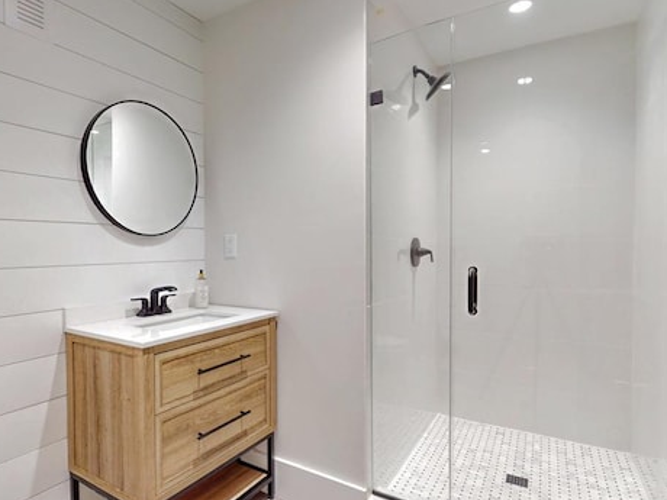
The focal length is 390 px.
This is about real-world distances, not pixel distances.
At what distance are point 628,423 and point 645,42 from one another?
1843mm

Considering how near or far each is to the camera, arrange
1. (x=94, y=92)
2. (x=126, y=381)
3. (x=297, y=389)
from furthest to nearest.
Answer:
(x=297, y=389)
(x=94, y=92)
(x=126, y=381)

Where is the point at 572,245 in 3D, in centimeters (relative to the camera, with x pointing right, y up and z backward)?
(128, 2, -234)

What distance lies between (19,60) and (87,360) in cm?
116

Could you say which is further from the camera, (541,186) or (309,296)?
(541,186)

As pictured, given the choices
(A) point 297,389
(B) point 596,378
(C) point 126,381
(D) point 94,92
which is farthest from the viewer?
(B) point 596,378

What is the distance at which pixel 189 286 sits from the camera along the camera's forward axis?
206 centimetres

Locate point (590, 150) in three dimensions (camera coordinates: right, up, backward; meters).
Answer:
(1.34, 0.53, -2.30)

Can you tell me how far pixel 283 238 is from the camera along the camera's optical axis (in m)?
1.94

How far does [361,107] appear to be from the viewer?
5.81 feet

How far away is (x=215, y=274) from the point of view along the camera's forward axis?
2.14 m

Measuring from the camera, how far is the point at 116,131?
1672 mm

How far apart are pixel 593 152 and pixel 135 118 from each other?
2.37m

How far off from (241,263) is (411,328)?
1000 millimetres

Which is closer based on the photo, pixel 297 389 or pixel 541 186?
pixel 297 389

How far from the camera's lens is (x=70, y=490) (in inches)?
57.1

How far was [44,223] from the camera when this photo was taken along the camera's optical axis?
4.56 feet

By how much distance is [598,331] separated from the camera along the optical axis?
2.30 metres

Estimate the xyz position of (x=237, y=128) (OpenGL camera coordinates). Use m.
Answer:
(-0.53, 0.66, -2.08)

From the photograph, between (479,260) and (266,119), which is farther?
(479,260)

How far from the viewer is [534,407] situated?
2421mm

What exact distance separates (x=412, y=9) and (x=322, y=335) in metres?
1.58

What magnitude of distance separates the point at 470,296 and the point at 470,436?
80 cm
